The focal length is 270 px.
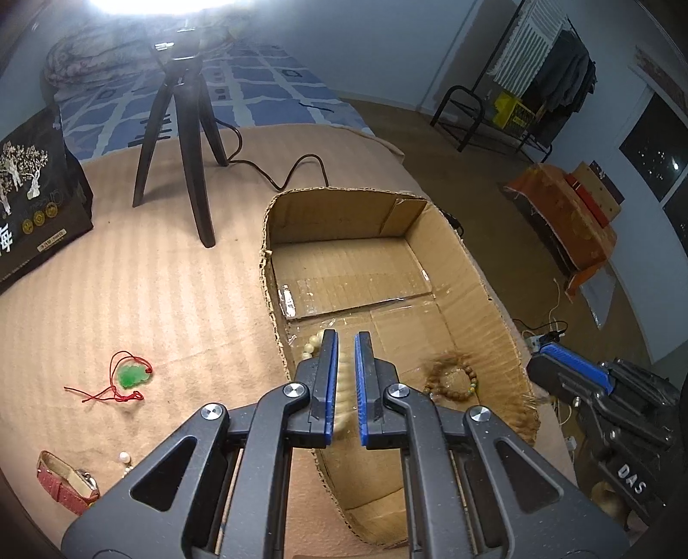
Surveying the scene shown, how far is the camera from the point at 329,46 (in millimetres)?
1100

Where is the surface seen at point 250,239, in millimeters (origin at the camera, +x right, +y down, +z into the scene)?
(-95, -33, 253)

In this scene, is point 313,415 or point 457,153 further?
point 457,153

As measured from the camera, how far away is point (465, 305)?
0.767ft

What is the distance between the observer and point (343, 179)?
0.349 meters

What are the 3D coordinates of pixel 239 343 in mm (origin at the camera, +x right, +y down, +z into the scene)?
(-83, 56, 193)

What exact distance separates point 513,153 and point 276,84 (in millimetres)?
2494

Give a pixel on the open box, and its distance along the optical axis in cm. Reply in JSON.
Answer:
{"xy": [473, 275], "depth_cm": 22.5}

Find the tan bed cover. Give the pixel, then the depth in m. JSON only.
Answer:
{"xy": [151, 293], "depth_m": 0.189}

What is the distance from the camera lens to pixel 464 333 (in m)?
0.235

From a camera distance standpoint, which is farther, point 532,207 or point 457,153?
point 457,153

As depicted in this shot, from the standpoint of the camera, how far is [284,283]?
226mm

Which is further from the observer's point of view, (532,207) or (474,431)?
(532,207)

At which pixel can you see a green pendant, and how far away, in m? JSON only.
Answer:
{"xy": [134, 375], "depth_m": 0.146}

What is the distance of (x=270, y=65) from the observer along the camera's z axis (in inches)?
26.75

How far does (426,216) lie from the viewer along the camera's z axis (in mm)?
269

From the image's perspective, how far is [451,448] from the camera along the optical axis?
0.207 ft

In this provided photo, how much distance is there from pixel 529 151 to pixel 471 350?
320.2 centimetres

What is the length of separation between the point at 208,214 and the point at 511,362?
308 millimetres

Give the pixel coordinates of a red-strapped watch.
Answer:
[67,482]

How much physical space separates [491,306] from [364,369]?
0.562 feet
